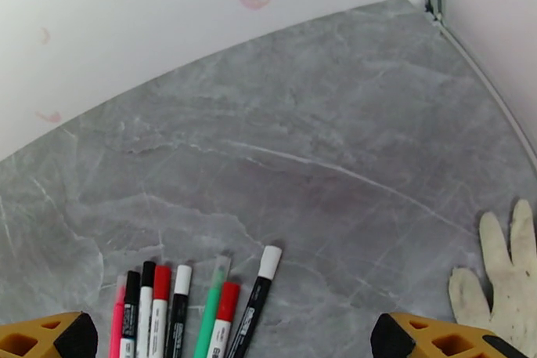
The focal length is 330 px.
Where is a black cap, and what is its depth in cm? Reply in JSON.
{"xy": [149, 265], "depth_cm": 35.3}
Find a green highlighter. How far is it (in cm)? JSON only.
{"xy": [222, 264], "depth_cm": 32.5}
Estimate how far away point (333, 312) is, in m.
0.267
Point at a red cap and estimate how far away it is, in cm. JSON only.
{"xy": [228, 297], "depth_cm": 29.9}
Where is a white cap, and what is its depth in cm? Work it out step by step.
Pixel: (270, 258)
Edge pixels: (264, 278), (274, 246)
Size in pixels = √((274 - 264)² + (278 - 246)²) = 34 px
Real size ≈ 3.2 cm
Depth = focal length · real size / size in pixels = 330 · 3.2 / 34 = 31.1 cm
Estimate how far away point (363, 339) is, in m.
0.242
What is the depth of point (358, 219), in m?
0.304
